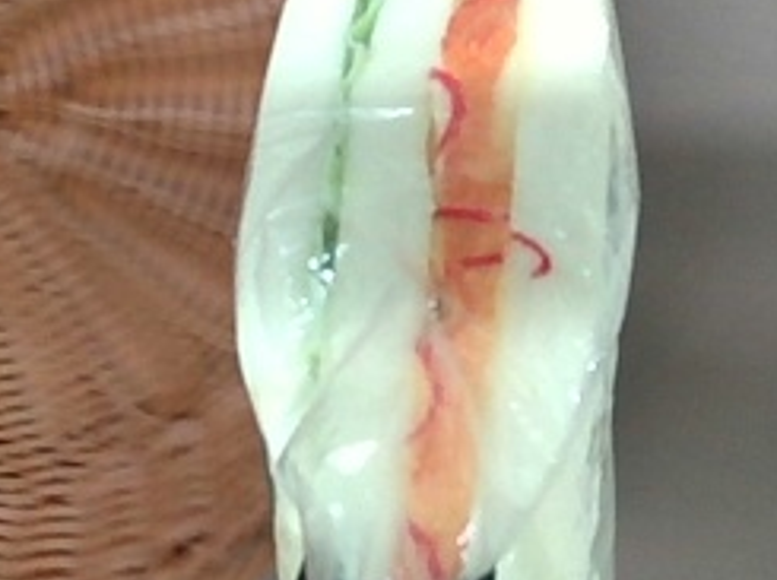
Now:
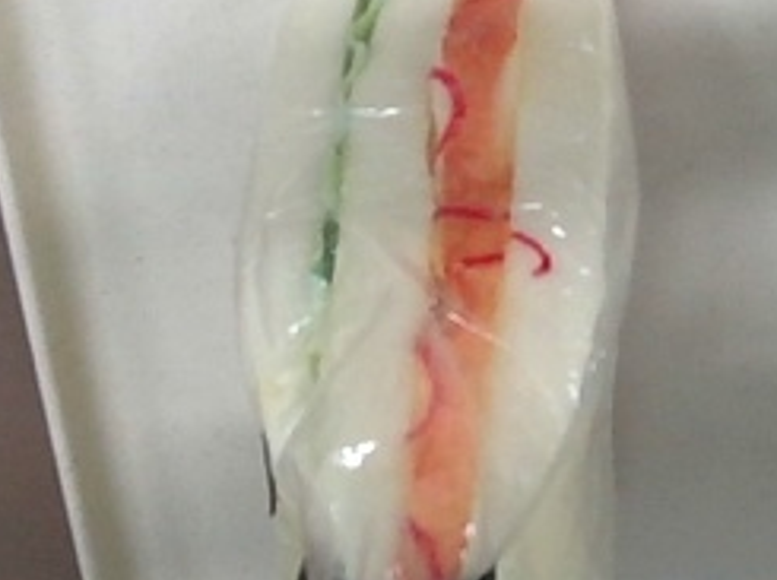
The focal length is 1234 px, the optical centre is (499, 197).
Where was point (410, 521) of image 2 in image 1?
moved
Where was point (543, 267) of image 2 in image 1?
moved
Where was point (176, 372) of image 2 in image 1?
out of view
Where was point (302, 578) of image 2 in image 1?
on the gripper
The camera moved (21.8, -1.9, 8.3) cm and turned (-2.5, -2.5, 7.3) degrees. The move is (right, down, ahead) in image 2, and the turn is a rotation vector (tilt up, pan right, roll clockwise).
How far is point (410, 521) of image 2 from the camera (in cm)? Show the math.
Same point in image 1: it moved, so can't triangulate
Depth by eye ≈ 13.6 cm
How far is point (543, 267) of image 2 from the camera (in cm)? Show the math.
Same point in image 1: it moved, so can't triangulate
Depth by eye ≈ 15.2 cm
